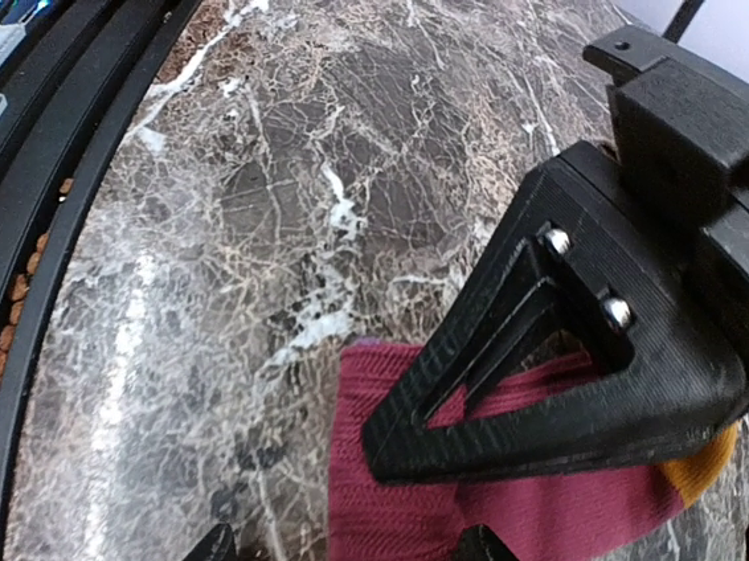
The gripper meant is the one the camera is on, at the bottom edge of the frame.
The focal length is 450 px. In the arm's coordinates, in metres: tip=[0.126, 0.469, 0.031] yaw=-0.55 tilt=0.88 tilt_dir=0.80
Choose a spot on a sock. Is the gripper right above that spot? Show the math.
Sock: pixel (393, 536)
Where the gripper would land: (345, 546)
Gap right in the picture ~ 0.011 m
Gap up in the picture ~ 0.002 m
Picture right, in the arm's axes = (cos(yaw), sin(yaw)) = (cos(-0.55), sin(-0.55)) = (0.853, -0.523)
Picture up, in the arm's axes = (-sin(yaw), cos(yaw)) = (0.523, 0.853)
Move = gap right * picture right + gap up * picture up = 0.011 * (0.853, -0.523) + 0.002 * (0.523, 0.853) = (0.010, -0.004) m
Goal = tip + move = (0.126, 0.469) + (0.010, -0.004) = (0.136, 0.465) m
Length of the move = sqrt(0.010**2 + (-0.004)**2) = 0.011 m
Lined up (within 0.02 m)? 0.011 < 0.02, so yes
